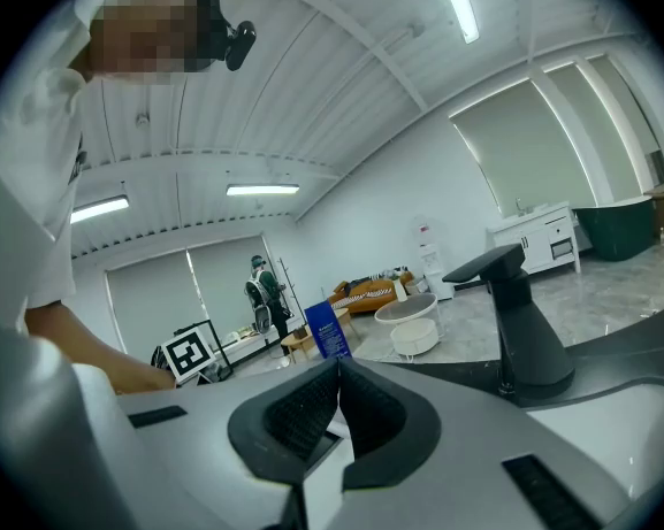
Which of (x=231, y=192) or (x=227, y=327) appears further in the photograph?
(x=227, y=327)

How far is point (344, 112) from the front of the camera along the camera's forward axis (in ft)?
6.217

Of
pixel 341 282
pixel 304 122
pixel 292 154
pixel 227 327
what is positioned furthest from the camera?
pixel 341 282

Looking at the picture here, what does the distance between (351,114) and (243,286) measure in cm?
382.7

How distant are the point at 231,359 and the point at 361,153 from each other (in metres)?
4.614

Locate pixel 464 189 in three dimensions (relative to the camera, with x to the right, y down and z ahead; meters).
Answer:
(1.911, -1.128, 2.035)

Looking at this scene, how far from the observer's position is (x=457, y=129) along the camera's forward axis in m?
1.842

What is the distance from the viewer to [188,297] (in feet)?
9.468

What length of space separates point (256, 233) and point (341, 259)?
7.069 feet

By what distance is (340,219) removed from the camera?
3.741 meters

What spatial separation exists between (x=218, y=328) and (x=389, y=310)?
339.8cm

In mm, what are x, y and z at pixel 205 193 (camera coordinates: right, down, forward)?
(-2058, -1171, 2376)

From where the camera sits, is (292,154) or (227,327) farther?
(227,327)

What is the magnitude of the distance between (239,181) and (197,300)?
2460mm

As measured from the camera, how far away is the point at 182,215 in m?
2.543

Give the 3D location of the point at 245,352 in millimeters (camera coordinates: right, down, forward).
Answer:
(-1775, 1768, 3103)

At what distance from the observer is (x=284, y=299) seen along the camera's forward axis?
413.2cm

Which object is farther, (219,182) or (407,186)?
(407,186)

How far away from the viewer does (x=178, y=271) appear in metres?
2.863

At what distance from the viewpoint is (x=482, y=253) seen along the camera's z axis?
2040 millimetres

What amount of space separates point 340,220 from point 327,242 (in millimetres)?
664

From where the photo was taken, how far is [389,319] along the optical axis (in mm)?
1465

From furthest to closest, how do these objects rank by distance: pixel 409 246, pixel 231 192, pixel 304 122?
pixel 409 246, pixel 231 192, pixel 304 122
